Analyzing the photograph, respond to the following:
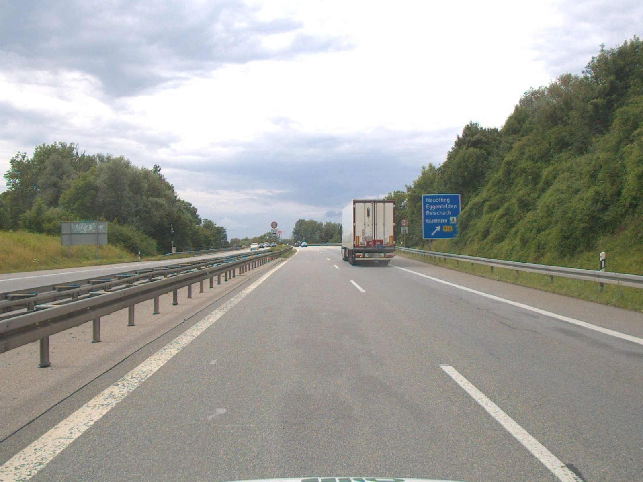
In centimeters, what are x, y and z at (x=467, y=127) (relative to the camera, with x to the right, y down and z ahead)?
(1473, -1091, 6523)

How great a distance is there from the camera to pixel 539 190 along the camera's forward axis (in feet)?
148

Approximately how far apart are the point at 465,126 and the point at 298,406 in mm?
62872

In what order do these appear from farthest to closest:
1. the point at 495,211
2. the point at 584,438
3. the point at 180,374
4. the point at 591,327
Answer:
the point at 495,211
the point at 591,327
the point at 180,374
the point at 584,438

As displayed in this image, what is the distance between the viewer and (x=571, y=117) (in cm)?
4447

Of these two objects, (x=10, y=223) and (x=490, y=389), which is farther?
(x=10, y=223)

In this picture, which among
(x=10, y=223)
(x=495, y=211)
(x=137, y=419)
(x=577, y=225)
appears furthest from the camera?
(x=10, y=223)

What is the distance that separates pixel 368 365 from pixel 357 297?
10231mm

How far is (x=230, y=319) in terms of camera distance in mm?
12875

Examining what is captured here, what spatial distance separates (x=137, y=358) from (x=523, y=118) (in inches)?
2699

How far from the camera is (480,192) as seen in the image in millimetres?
59483

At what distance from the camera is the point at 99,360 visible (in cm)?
832

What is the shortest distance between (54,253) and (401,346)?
50005 millimetres

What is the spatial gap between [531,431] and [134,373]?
445cm

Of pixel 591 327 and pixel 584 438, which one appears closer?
pixel 584 438

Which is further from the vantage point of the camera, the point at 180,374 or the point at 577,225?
the point at 577,225

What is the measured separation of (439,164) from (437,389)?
6640cm

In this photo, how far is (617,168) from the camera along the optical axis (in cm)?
2976

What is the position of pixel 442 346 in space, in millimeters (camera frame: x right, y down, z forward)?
(1806, 1501, 9722)

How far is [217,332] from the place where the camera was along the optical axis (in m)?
10.9

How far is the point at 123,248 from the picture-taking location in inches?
3087

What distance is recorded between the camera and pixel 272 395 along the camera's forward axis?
6505 millimetres

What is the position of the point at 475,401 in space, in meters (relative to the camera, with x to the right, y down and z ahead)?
(1.50, 1.49, 6.33)
